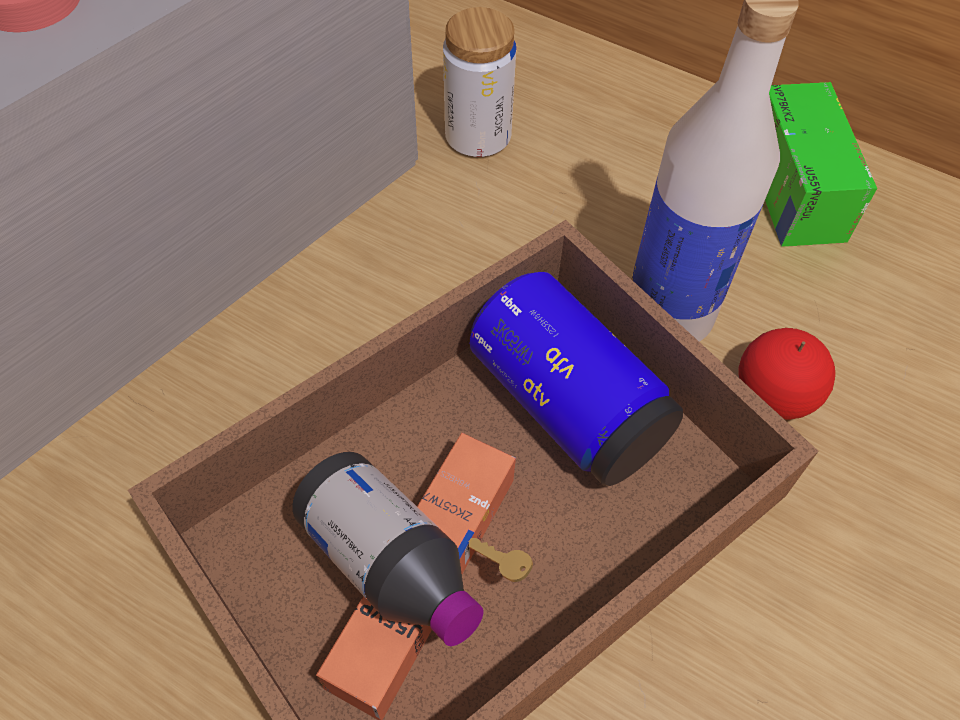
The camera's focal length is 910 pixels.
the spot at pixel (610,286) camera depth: 69.8 cm
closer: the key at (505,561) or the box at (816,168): The key
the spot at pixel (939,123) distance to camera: 91.7 cm
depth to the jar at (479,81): 77.8 cm
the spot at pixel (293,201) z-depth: 74.6 cm
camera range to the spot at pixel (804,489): 68.1 cm
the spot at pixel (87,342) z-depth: 66.0 cm
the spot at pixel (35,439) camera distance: 67.9 cm
